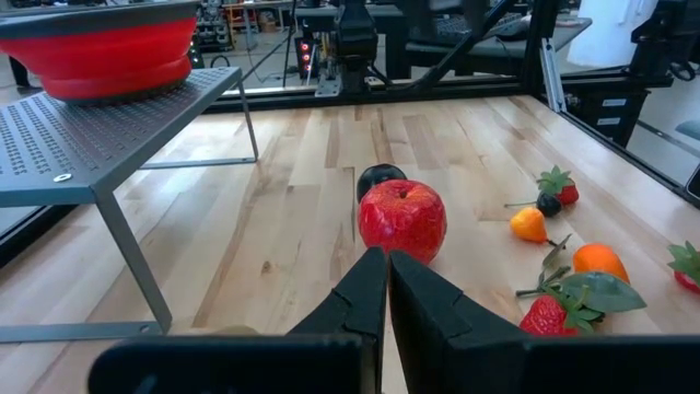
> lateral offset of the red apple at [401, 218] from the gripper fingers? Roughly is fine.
About 29 mm to the right, I think.
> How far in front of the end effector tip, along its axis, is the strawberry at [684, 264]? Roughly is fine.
About 163 mm.
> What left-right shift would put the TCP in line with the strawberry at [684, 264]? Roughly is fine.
Estimate: 268 mm to the right.
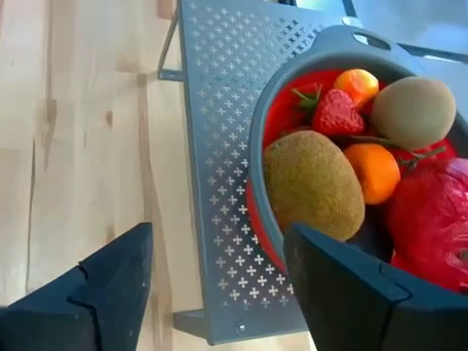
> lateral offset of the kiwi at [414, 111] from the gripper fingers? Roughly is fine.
About 133 mm to the right, I think.
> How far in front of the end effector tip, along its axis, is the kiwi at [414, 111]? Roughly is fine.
About 123 mm.
